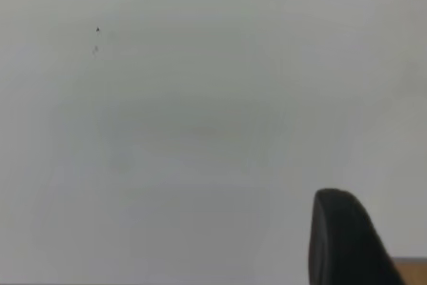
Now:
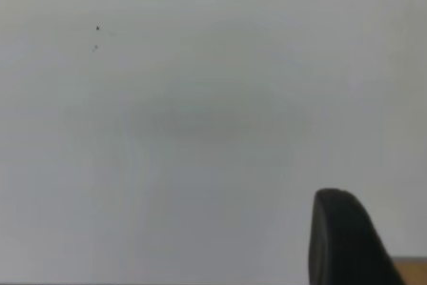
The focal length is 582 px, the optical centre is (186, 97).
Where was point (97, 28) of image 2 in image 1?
[97, 29]
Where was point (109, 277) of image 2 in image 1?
[107, 278]
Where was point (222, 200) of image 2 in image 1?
[221, 201]
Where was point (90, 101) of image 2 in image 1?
[89, 102]
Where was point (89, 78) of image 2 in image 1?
[88, 79]
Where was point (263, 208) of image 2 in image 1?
[262, 209]
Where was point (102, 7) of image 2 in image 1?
[101, 8]
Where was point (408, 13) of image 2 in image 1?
[407, 14]
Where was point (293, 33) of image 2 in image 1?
[292, 34]
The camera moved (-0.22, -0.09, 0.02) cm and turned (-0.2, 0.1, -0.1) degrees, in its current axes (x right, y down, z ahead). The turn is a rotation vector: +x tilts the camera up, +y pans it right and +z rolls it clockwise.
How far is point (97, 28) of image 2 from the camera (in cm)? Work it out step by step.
Match in image 1: (97, 29)
Lens distortion: small
Corrected for the turn = (97, 29) rotated by (0.2, -0.1, 0.1) degrees = (96, 27)
Shift in x = 96 − 97 = -1 px, too small to triangulate
Depth ≈ 55.3 cm
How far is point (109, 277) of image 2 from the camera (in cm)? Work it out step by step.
Match in image 1: (107, 278)
Lens distortion: small
Corrected for the turn = (107, 278) rotated by (0.2, -0.1, 0.1) degrees = (106, 276)
Shift in x = 106 − 109 = -3 px, too small to triangulate
Depth ≈ 44.8 cm
